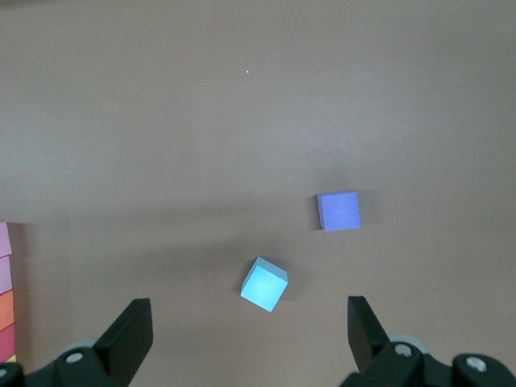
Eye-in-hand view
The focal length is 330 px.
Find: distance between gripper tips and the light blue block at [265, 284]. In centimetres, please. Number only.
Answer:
40.9
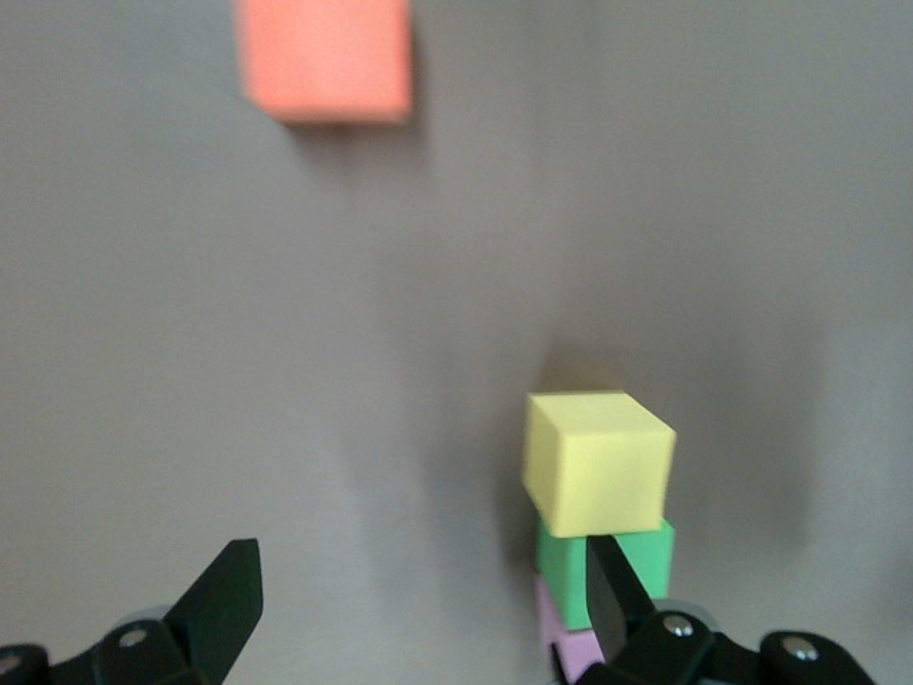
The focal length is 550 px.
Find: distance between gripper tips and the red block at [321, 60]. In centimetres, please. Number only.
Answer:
19.1
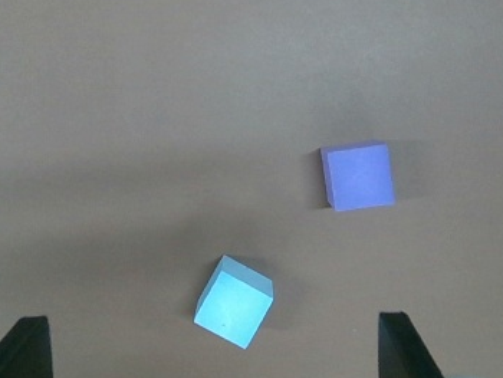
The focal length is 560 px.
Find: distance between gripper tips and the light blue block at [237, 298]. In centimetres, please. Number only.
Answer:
40.6
